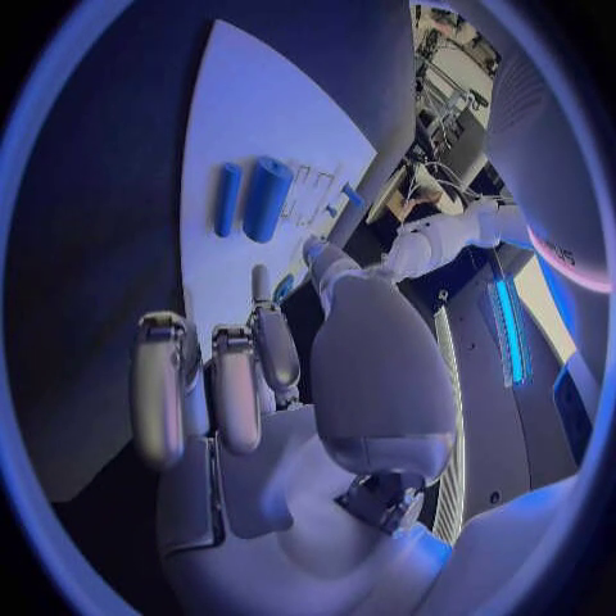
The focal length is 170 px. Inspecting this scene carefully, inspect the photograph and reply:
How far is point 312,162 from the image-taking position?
0.18m

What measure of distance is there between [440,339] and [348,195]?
2.95 m

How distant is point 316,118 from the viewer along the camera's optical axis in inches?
5.26

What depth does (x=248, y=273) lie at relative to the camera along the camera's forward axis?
9.83 inches

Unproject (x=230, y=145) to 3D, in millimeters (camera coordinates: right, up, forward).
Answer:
(-53, 93, 97)

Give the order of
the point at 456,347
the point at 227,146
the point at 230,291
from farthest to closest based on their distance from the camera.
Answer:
the point at 456,347 > the point at 230,291 > the point at 227,146

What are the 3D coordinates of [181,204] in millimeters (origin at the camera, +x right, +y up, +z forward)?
(-88, 59, 97)

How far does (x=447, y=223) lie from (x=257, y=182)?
482 millimetres

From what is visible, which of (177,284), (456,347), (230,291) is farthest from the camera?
(456,347)

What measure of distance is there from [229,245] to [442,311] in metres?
3.47

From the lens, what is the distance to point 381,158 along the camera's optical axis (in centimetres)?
36.1

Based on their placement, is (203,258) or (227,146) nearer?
(227,146)

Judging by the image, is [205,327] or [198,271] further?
[205,327]

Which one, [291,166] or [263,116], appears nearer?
[263,116]

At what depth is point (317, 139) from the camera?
158mm

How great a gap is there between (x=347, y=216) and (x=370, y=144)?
9.08 inches

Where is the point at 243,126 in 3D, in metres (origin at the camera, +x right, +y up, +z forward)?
(-0.043, 0.103, 0.093)

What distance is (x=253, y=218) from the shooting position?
0.471 feet

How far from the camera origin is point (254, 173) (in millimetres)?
131

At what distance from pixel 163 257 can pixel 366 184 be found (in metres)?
0.47

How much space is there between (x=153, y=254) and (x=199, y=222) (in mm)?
43

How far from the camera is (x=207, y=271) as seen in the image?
168 mm

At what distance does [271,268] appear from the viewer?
303 millimetres
